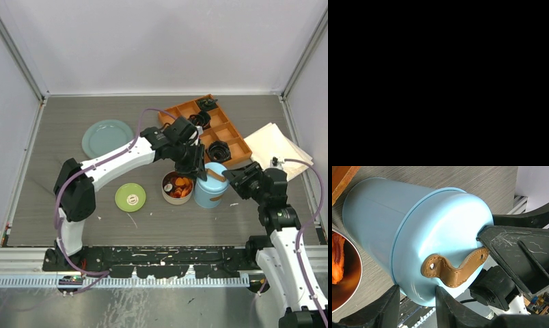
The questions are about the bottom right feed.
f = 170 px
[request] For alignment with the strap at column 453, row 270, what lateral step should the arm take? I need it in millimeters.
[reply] It's 28mm to the right.
